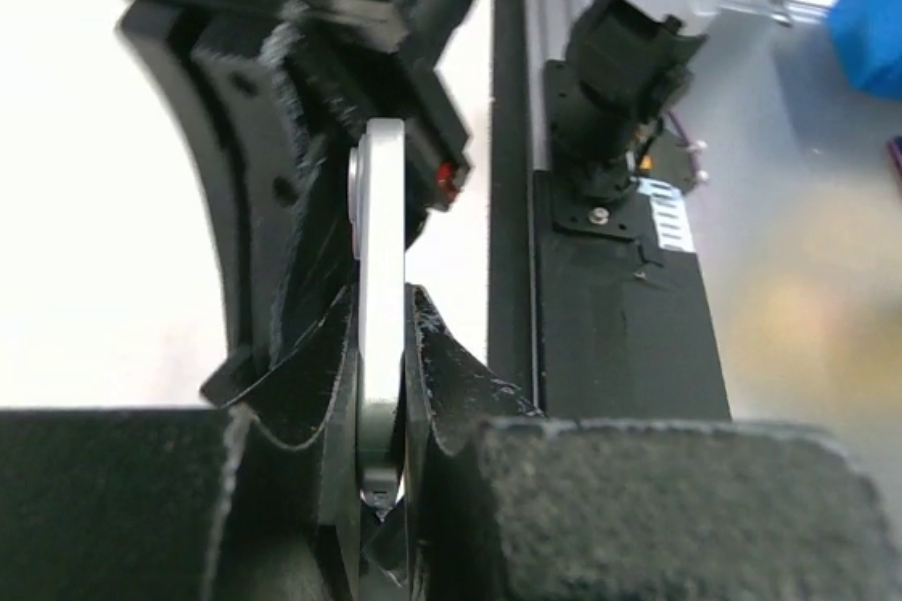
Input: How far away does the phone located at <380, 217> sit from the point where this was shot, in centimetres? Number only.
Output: 11.2
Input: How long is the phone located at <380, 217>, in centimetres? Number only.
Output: 7.0
